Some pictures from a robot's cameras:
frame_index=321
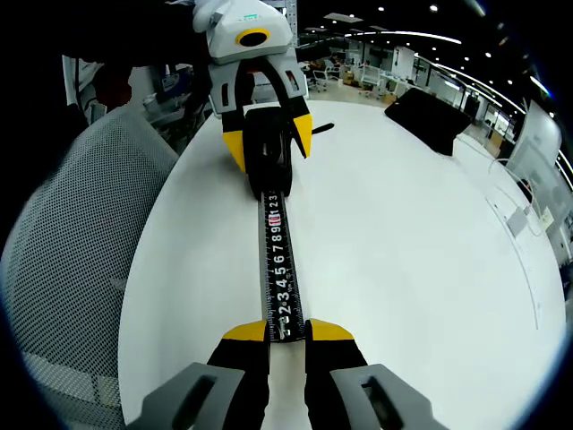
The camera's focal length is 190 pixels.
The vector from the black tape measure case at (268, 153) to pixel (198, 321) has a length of 6.3 in.
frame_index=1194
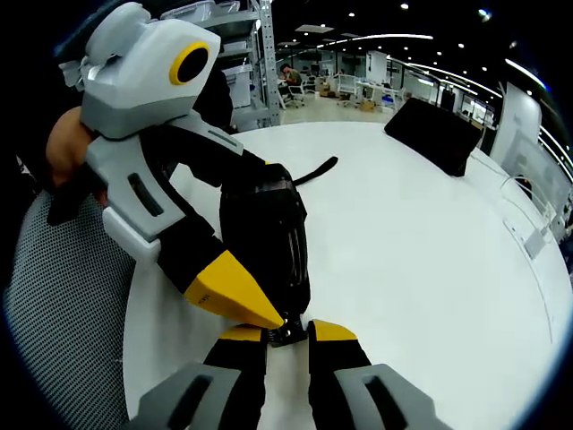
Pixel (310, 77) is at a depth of 147.2 in.
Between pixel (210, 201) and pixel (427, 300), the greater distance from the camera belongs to pixel (210, 201).
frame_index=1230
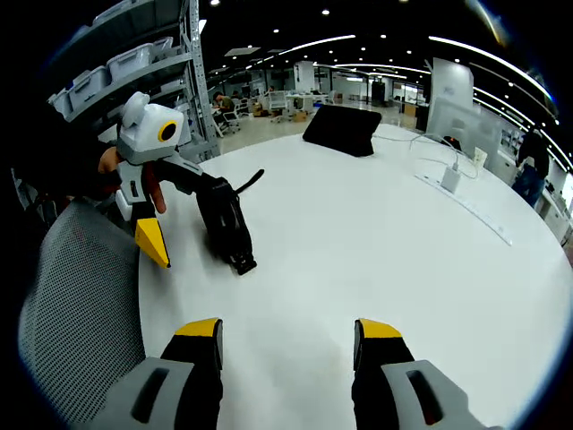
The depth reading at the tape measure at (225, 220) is 8.1 in.
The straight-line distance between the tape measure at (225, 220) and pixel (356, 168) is 11.9 in.
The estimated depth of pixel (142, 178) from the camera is 6.5 in.
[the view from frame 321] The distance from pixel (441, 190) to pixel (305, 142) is 8.5 in.
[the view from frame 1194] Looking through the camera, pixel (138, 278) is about 6.2 in away.
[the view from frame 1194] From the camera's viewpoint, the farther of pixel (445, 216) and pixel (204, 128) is pixel (445, 216).
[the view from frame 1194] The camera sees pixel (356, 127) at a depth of 15.6 in.
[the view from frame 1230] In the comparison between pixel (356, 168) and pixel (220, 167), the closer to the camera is pixel (356, 168).
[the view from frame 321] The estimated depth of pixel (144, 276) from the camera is 5.8 in.
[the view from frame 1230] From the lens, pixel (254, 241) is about 9.8 in away.
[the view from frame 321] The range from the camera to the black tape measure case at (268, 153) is 6.7 in.
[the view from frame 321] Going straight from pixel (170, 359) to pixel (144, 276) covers 3.5 in.
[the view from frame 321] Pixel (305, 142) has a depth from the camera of 7.4 in.
